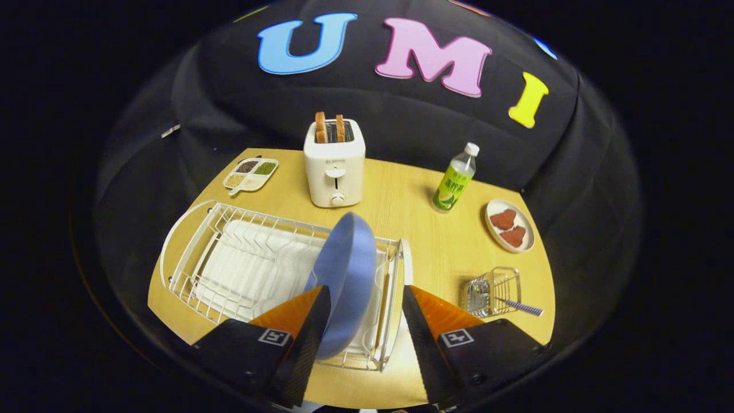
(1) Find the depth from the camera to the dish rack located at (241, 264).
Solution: Roughly 29.8 cm.
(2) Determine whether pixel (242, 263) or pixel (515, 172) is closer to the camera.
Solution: The nearer one is pixel (242, 263).
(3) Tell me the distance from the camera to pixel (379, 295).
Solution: That's 30.3 cm.
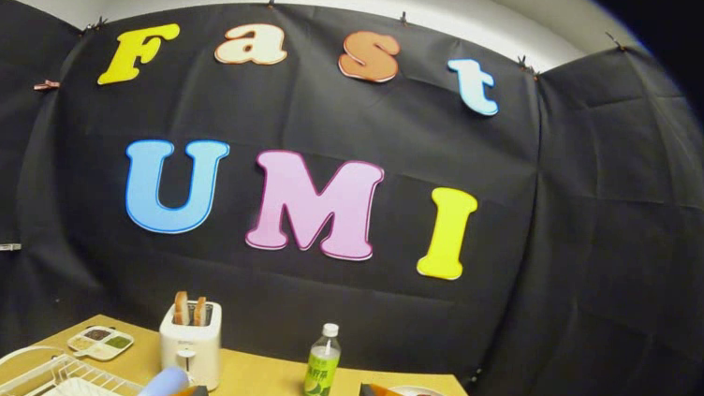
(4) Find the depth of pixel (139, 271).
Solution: Roughly 71.4 cm.
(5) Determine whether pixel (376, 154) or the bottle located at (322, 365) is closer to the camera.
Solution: The nearer one is the bottle located at (322, 365).
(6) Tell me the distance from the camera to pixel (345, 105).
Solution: That's 86.9 cm.
